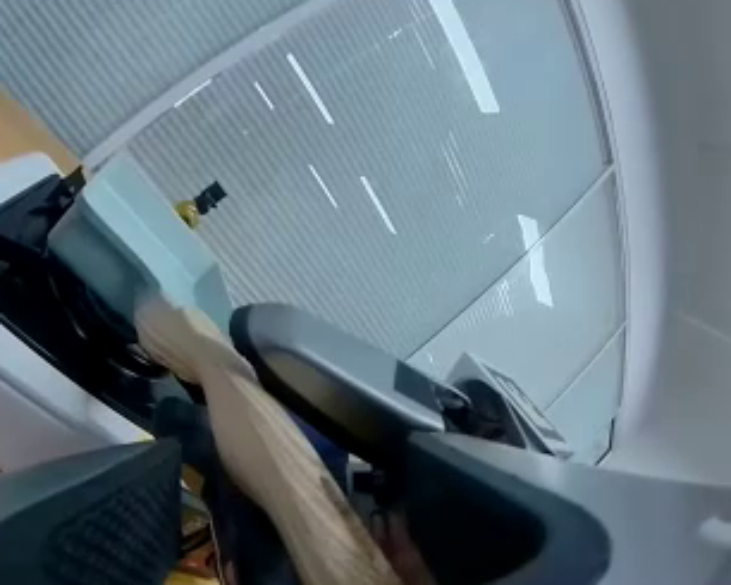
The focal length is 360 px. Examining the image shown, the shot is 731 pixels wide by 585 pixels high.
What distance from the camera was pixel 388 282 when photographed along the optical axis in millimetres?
1115

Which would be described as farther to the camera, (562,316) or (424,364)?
(562,316)

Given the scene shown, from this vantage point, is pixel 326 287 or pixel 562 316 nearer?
pixel 326 287

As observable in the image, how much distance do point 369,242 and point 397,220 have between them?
10.9 cm

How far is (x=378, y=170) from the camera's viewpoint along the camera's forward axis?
95.8 centimetres

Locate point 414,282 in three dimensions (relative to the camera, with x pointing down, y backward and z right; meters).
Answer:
(-0.030, -1.161, 0.158)

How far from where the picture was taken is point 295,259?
0.948 metres

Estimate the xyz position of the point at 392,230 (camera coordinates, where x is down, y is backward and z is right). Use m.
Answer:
(-0.182, -1.052, 0.083)

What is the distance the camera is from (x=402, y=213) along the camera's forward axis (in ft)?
3.427

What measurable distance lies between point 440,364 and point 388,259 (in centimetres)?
51.7

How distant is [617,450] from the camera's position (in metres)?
3.105

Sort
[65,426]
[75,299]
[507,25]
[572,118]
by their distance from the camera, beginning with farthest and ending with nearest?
1. [572,118]
2. [507,25]
3. [75,299]
4. [65,426]

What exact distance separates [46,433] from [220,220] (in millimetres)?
772

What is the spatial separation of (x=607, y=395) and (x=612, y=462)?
138.5cm

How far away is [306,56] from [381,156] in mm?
327

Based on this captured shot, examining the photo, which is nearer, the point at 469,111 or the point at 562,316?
the point at 469,111

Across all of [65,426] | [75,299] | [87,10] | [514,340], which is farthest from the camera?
[514,340]

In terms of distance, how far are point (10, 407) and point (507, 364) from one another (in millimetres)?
1685

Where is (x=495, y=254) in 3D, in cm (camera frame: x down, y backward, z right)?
(-13.4, -128.1, 47.2)

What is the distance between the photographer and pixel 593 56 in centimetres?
115.9

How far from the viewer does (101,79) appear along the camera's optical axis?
1.870 ft

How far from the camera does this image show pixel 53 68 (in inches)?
20.01

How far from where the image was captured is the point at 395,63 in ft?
2.821
